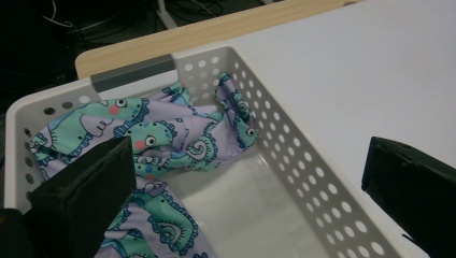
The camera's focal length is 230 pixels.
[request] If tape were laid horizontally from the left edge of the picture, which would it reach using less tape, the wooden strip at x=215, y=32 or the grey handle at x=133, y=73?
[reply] The grey handle.
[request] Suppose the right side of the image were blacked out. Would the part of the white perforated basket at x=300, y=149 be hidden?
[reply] Yes.
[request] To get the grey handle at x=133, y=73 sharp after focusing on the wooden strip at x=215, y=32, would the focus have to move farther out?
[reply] No.
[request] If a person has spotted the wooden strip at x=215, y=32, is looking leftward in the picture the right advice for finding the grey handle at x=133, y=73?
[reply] Yes.
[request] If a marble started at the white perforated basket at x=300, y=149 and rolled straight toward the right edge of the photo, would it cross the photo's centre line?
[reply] No.
